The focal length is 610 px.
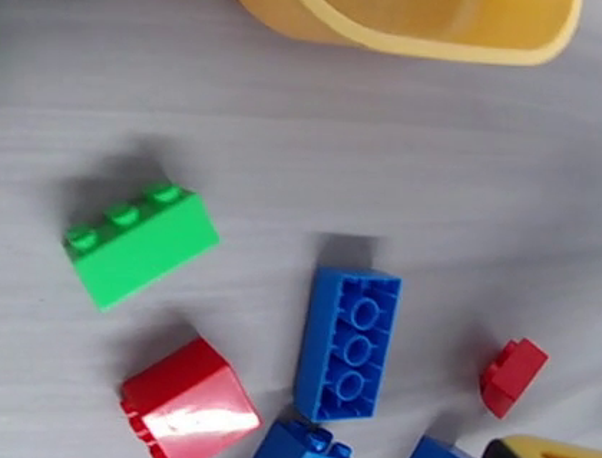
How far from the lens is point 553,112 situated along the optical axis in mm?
331

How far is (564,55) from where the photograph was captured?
0.331 meters

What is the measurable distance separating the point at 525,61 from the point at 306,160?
101mm

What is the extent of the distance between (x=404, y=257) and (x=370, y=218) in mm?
29

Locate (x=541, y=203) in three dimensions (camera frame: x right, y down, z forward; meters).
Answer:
(0.142, -0.014, 0.334)

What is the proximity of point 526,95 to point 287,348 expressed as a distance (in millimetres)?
191

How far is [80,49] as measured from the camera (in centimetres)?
20.1

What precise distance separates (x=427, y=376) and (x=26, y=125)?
0.752 ft

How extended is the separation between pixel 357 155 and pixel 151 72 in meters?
0.098

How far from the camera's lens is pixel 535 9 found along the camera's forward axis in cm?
24.6

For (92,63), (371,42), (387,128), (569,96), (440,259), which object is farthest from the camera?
(569,96)

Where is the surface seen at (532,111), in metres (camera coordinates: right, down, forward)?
(0.134, -0.064, 0.320)

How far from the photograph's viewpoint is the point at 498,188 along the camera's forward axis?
1.027ft

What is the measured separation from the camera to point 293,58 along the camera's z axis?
243 mm

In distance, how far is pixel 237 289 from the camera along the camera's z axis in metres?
0.245

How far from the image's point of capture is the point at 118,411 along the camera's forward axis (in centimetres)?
22.7

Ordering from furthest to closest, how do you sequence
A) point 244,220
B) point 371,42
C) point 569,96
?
point 569,96, point 244,220, point 371,42

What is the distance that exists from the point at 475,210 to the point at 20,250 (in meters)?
0.219

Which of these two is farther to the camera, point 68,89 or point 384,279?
point 384,279

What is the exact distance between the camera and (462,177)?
29.8 cm

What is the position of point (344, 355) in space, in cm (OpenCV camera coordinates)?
(1.9, 5.2, 24.9)

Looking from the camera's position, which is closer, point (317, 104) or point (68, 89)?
point (68, 89)
